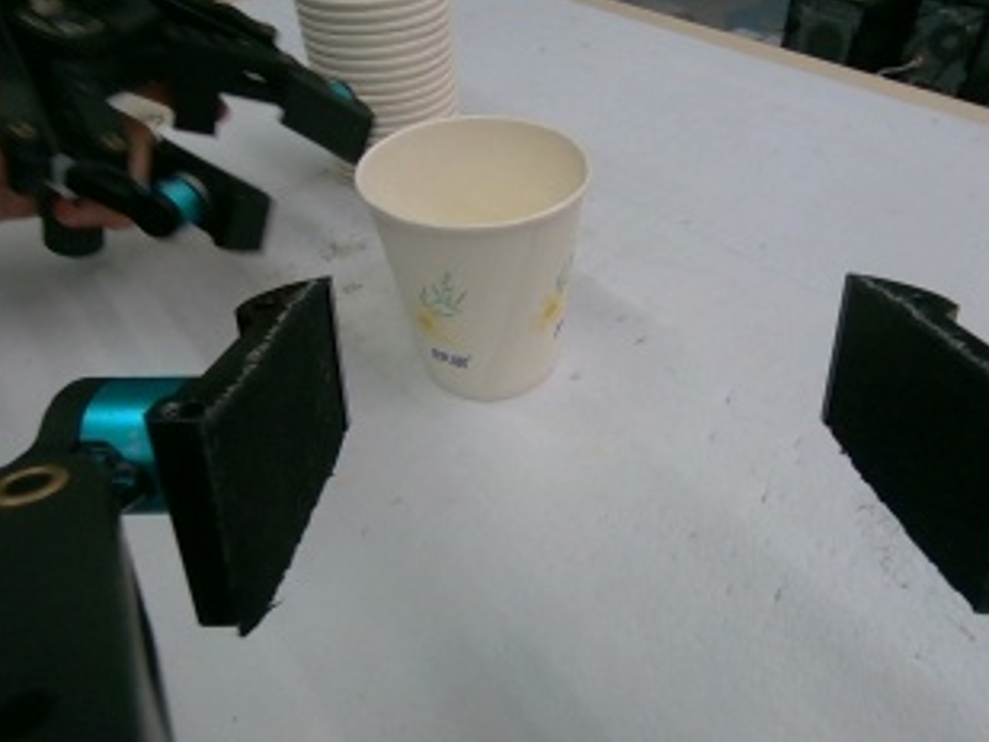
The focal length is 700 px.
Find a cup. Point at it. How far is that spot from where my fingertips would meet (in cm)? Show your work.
Where the fingertips would meet: pixel (585, 410), depth ≈ 11.2 cm
Cup: pixel (472, 180), depth ≈ 25.1 cm
Ahead = object depth - fingertip depth = 25.1 - 11.2 = 13.9 cm
Right of the fingertips ≈ -3.0 cm
Down from the fingertips ≈ -7.3 cm
Distance = √(ahead² + right² + down²) = √(13.9² + (-3.0)² + (-7.3)²) = 16.0 cm
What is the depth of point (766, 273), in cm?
30.3
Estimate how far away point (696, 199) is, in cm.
34.7
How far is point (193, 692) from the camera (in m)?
0.183
